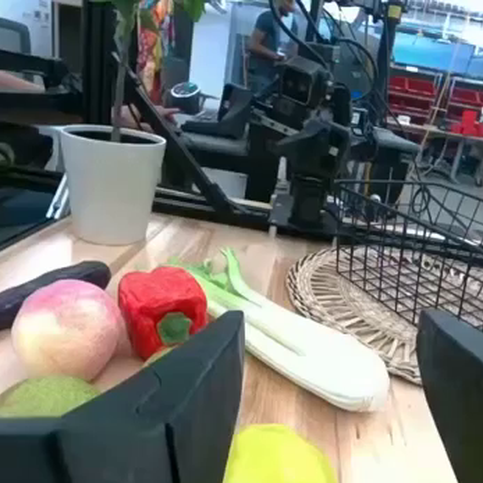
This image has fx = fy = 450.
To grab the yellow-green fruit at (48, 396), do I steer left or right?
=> left
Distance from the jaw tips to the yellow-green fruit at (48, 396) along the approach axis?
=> approximately 103 millimetres
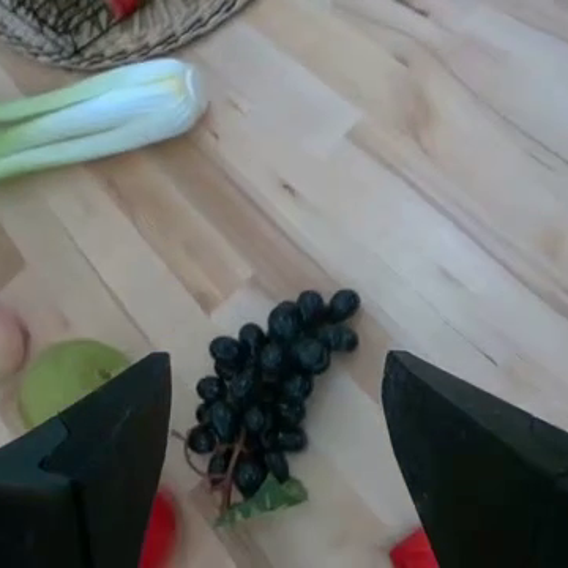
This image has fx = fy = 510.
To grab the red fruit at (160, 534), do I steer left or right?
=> left
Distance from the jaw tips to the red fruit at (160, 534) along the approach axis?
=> approximately 126 millimetres
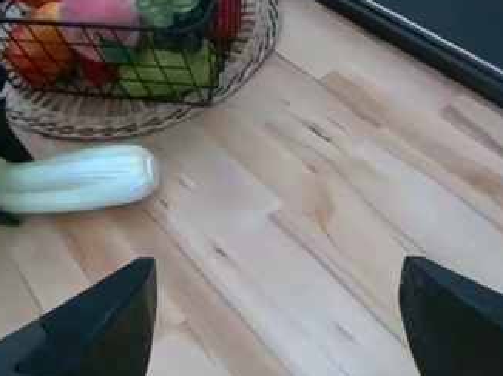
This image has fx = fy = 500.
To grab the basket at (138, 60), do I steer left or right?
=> left
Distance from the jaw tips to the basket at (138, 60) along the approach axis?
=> approximately 401 millimetres
